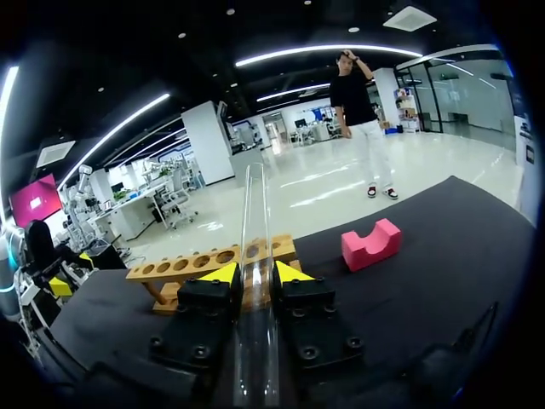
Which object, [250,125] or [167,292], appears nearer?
[167,292]

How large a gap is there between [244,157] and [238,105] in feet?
8.821

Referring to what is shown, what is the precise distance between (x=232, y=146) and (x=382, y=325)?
5.244 m

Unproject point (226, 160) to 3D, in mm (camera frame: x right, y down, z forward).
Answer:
(-975, -1045, 4857)

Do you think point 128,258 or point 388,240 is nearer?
point 388,240

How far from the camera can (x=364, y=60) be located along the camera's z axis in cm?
342.2

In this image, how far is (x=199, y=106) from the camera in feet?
14.203

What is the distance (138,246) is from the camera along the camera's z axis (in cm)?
252.3

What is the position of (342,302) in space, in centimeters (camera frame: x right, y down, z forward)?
(9.5, 12.1, 16.8)

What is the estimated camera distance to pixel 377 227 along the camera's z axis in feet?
0.712

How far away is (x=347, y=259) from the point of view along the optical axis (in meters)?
0.215

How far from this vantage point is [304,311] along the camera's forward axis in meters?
0.065

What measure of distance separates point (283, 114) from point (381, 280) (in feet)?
20.103

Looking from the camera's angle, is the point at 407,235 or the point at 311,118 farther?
the point at 311,118

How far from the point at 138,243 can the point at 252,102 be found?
5275 mm

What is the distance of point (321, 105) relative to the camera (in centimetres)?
547.2

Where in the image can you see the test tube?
(253,205)

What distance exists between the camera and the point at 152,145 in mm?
5163
